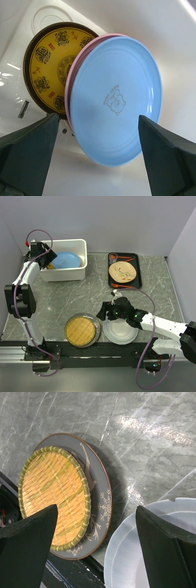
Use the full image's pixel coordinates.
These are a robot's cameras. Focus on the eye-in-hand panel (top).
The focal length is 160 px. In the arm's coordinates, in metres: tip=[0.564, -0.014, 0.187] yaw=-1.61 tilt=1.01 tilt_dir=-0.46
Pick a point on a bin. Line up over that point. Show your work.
Bin: at (179, 53)
Going straight down, the gripper lands at: (73, 112)
Gap right in the picture ≈ 0.205 m
Gap up in the picture ≈ 0.108 m
Picture right, in the arm's axes = (cos(yaw), sin(yaw)) = (cos(-1.61), sin(-1.61)) = (-0.039, -0.999)
Picture up, in the arm's axes = (-sin(yaw), cos(yaw)) = (0.999, -0.039)
Move = gap right × picture right + gap up × picture up = 0.205 × (-0.039, -0.999) + 0.108 × (0.999, -0.039) = (0.100, -0.209) m
Goal = tip + move = (0.564, -0.014) + (0.100, -0.209) = (0.664, -0.223) m
Distance to move = √(0.100² + (-0.209)²) = 0.232 m
Already lined up (within 0.02 m)? 0.232 ≥ 0.02, so no
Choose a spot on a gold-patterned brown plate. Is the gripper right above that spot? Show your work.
Gold-patterned brown plate: at (50, 61)
Going straight down, the gripper lands at: (73, 112)
Gap right in the picture ≈ -0.015 m
Gap up in the picture ≈ 0.074 m
Picture right, in the arm's axes = (cos(yaw), sin(yaw)) = (cos(-1.61), sin(-1.61)) = (-0.039, -0.999)
Picture up, in the arm's axes = (-sin(yaw), cos(yaw)) = (0.999, -0.039)
Move = gap right × picture right + gap up × picture up = -0.015 × (-0.039, -0.999) + 0.074 × (0.999, -0.039) = (0.075, 0.012) m
Goal = tip + move = (0.564, -0.014) + (0.075, 0.012) = (0.639, -0.002) m
Distance to move = √(0.075² + 0.012²) = 0.076 m
Lined up (within 0.02 m)? 0.076 ≥ 0.02, so no
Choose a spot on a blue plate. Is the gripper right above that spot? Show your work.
Blue plate: at (116, 101)
Going straight down, the gripper lands at: (73, 112)
Gap right in the picture ≈ 0.077 m
Gap up in the picture ≈ 0.014 m
Picture right, in the arm's axes = (cos(yaw), sin(yaw)) = (cos(-1.61), sin(-1.61)) = (-0.039, -0.999)
Picture up, in the arm's axes = (-sin(yaw), cos(yaw)) = (0.999, -0.039)
Move = gap right × picture right + gap up × picture up = 0.077 × (-0.039, -0.999) + 0.014 × (0.999, -0.039) = (0.011, -0.077) m
Goal = tip + move = (0.564, -0.014) + (0.011, -0.077) = (0.575, -0.091) m
Distance to move = √(0.011² + (-0.077)²) = 0.078 m
Lined up (within 0.02 m)? 0.078 ≥ 0.02, so no
